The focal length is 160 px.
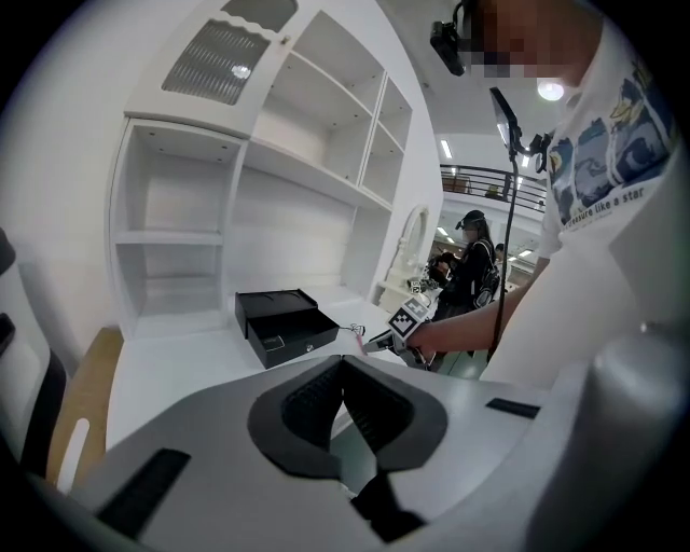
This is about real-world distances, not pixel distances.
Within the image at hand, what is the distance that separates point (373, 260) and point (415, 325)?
58.0 centimetres

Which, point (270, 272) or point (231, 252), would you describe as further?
point (270, 272)

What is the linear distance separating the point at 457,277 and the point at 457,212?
335.2 centimetres

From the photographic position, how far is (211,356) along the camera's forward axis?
0.983 feet

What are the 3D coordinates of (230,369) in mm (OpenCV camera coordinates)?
(-247, 206, 290)

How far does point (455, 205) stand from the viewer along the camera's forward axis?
3430 millimetres

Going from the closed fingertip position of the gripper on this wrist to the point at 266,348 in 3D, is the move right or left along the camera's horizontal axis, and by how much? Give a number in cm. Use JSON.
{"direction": "left", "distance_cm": 19.2}

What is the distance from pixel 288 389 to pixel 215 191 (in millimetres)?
645

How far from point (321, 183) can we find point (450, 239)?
4.69 metres

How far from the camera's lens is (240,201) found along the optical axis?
0.52 metres

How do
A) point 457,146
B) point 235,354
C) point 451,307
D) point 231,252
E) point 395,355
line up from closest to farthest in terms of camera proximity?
point 235,354 < point 395,355 < point 231,252 < point 451,307 < point 457,146

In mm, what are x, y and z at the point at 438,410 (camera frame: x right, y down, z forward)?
(36, 50, 45)

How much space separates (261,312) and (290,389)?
0.42m

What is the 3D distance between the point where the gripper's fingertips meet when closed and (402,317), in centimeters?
27.9

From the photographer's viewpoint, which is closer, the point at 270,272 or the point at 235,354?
the point at 235,354

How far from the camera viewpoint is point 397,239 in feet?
4.75

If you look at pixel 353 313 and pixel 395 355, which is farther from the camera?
pixel 353 313

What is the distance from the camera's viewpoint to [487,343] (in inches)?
9.67

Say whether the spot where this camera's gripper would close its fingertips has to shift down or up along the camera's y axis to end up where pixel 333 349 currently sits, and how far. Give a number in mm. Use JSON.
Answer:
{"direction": "down", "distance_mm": 164}

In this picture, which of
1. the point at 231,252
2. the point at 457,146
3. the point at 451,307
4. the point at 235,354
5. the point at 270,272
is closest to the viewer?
the point at 235,354

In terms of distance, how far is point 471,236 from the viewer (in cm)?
119.2

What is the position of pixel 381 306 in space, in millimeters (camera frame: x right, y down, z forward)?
(364, 278, 1463)

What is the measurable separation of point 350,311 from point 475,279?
1142 mm

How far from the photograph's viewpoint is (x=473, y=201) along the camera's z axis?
10.108 ft

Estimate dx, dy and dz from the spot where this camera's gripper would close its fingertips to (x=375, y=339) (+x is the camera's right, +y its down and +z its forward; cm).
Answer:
(8.8, 12.2, 32.5)

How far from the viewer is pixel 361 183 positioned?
0.58 meters

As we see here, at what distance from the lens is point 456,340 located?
28.4cm
